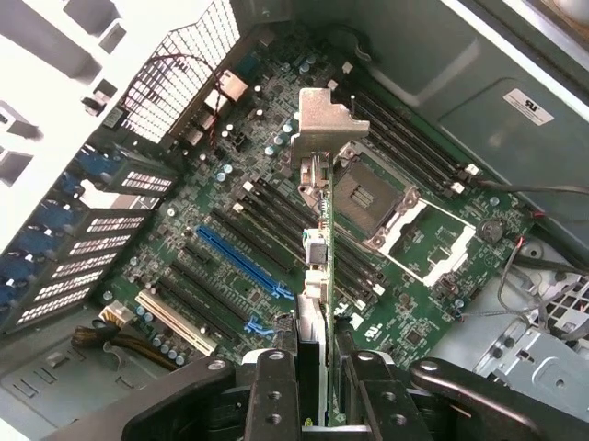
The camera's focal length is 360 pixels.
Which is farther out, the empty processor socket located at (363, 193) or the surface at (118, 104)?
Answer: the empty processor socket located at (363, 193)
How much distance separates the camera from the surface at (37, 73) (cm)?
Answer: ~34.6 cm
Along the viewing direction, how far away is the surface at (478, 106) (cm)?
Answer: ~26.3 cm
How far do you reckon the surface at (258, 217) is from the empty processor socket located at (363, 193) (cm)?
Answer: ~9.9 cm
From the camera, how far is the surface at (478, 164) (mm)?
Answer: ~333 mm
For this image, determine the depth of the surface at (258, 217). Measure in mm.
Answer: ~330 mm
